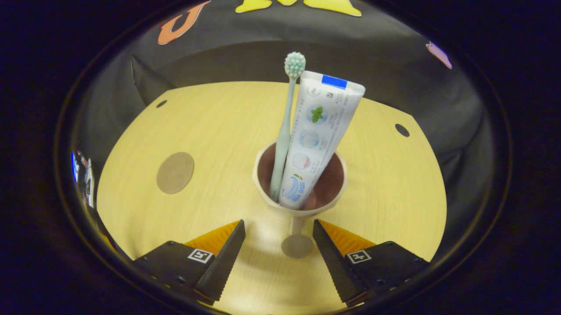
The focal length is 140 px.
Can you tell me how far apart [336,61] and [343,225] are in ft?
1.445

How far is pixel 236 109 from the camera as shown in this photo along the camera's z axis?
0.984 feet

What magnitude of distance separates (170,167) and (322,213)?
289 millimetres

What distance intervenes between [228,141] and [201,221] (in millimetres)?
164

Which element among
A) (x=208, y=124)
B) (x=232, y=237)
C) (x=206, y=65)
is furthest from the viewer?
(x=206, y=65)

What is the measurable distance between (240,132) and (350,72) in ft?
1.207

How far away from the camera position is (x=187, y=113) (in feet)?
0.995

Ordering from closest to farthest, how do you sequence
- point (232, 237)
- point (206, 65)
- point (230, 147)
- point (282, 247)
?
point (232, 237), point (282, 247), point (230, 147), point (206, 65)

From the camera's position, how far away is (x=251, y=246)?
0.151 meters

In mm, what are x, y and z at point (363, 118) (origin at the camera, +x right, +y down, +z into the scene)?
(210, -122, 299)

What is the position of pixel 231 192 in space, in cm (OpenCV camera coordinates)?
(-7.4, 5.2, 19.3)

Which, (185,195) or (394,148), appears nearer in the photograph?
(185,195)

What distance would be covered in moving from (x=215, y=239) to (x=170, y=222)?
15.0 cm

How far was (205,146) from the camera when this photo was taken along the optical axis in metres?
0.239

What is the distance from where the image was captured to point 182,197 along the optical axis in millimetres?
185

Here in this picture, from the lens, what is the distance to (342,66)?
0.935 ft

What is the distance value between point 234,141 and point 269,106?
5.24 inches

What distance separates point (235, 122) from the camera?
27.4 centimetres

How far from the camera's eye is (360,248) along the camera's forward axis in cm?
7.4

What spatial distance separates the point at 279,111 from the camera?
0.961ft

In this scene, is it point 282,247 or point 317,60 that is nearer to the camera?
point 282,247

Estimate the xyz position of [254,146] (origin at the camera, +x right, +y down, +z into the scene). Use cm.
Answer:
(-4.7, -2.9, 23.9)
